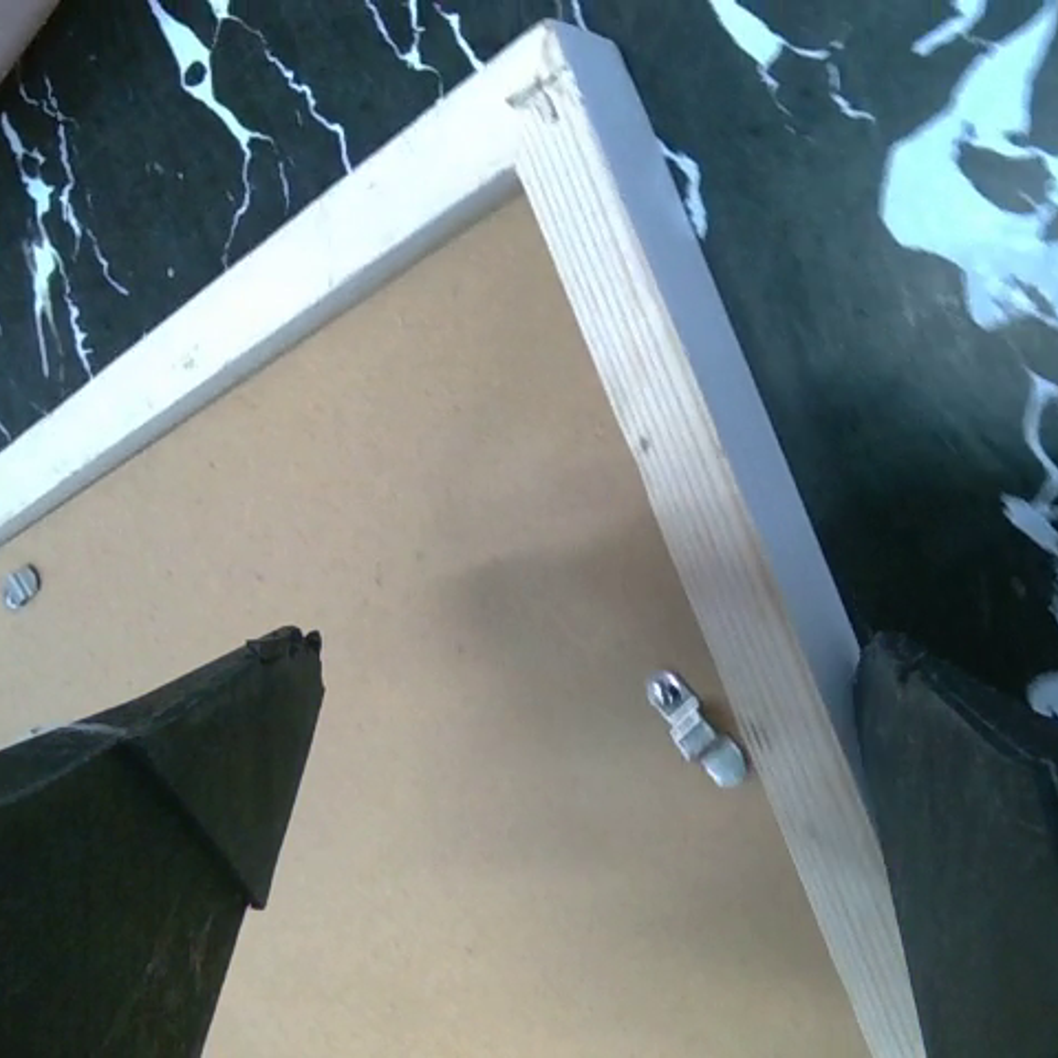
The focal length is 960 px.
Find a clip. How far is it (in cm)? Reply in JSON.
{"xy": [697, 728], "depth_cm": 16.2}
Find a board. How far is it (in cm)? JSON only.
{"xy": [444, 662], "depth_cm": 19.2}
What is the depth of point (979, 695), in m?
0.11
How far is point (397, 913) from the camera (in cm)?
21.7
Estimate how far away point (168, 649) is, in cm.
23.6
